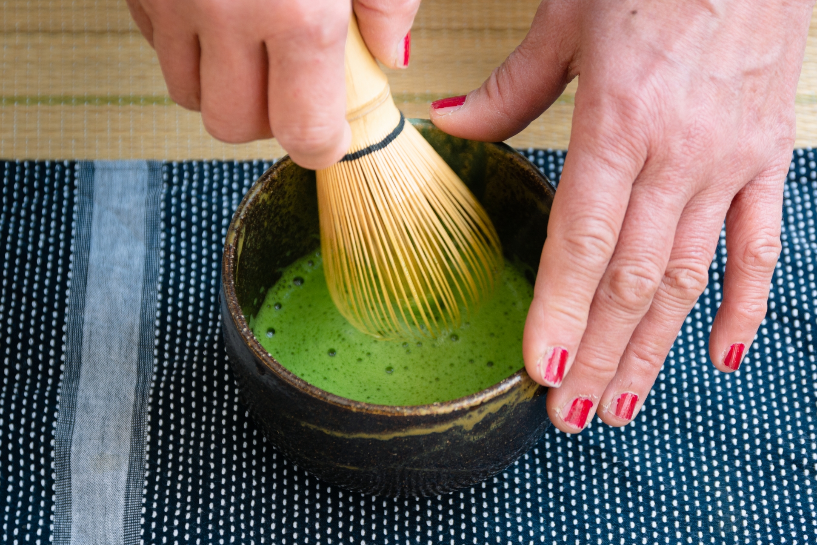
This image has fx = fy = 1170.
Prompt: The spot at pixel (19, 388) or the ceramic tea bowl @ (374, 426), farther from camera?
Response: spot at pixel (19, 388)

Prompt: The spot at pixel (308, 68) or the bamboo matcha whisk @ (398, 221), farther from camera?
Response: bamboo matcha whisk @ (398, 221)

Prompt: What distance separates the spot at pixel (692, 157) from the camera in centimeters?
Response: 37.3

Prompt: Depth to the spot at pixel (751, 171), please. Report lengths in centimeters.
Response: 39.0

